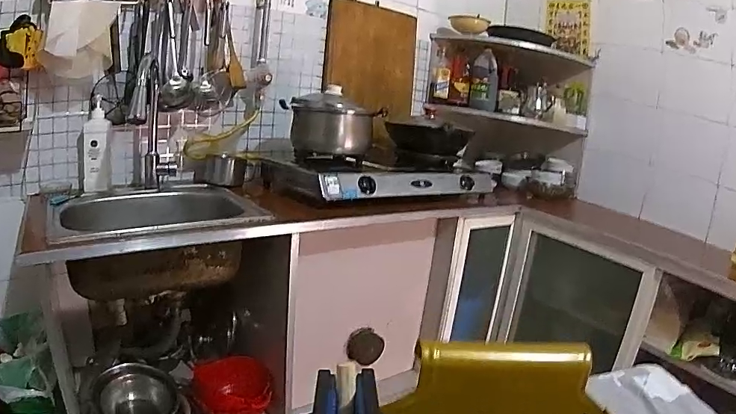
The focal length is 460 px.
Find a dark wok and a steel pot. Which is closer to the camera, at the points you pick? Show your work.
Dark wok: at (412, 137), depth ~ 146.9 cm
Steel pot: at (329, 124), depth ~ 123.7 cm
Depths: 123.7 < 146.9
Answer: steel pot
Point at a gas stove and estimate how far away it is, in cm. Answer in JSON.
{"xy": [391, 174], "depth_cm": 127.2}
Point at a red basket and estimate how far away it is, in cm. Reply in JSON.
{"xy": [230, 387], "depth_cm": 123.4}
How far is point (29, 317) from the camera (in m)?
1.149
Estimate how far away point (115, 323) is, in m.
1.370
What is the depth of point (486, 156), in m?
2.149
